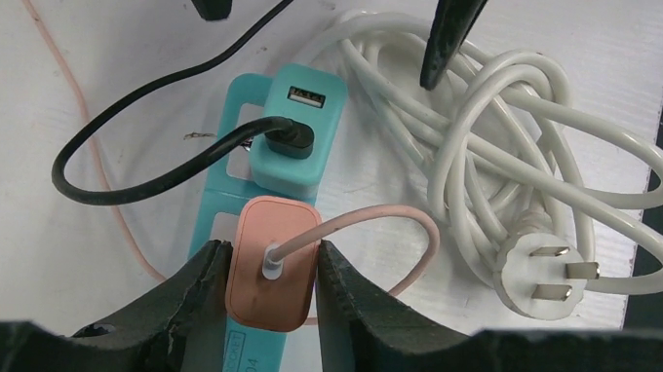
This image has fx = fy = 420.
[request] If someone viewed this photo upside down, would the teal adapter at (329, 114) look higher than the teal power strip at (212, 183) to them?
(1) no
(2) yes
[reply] 1
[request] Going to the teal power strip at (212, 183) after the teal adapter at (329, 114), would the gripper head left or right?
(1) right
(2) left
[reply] 2
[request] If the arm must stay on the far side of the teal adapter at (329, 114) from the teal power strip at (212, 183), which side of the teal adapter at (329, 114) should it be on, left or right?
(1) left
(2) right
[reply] 2
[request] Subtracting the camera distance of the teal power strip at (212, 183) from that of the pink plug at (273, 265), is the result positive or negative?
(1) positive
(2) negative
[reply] 2
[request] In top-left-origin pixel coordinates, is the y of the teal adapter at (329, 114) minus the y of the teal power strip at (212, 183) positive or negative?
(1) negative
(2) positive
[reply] 1
